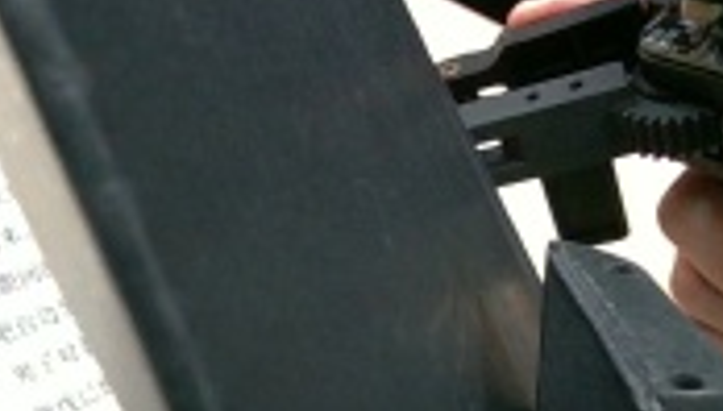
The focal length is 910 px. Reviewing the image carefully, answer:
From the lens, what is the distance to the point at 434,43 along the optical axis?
477mm

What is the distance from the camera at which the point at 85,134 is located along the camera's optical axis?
0.047 metres

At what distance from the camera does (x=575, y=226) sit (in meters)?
0.222

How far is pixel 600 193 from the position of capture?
217 millimetres

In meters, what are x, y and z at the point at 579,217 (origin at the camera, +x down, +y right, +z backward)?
(0.003, 0.053, -0.221)

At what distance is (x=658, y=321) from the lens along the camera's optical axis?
8.2cm

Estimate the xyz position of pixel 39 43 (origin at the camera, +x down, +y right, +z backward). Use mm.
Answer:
(-8, -17, -47)

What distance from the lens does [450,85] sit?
9.08 inches

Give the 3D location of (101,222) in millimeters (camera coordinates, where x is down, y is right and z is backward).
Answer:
(1, -13, -47)

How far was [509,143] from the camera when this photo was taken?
20.7 centimetres

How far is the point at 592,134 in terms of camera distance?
8.09 inches

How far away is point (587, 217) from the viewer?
0.725ft
